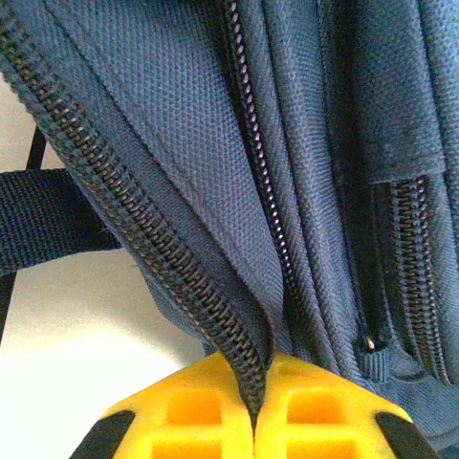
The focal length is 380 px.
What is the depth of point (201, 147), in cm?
6.5
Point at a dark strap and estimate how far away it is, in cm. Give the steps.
Pixel: (12, 222)
Opposite edges: (2, 173), (30, 265)
Apparent size = sqrt((30 - 2)^2 + (265 - 173)^2) = 96 px
Physical size: about 2.5 cm
Depth = focal length * physical size / apparent size = 380 * 2.5 / 96 = 9.9 cm
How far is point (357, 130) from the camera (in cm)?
7.5
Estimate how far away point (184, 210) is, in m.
0.06
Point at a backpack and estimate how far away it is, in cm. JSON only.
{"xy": [322, 177], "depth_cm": 7.4}
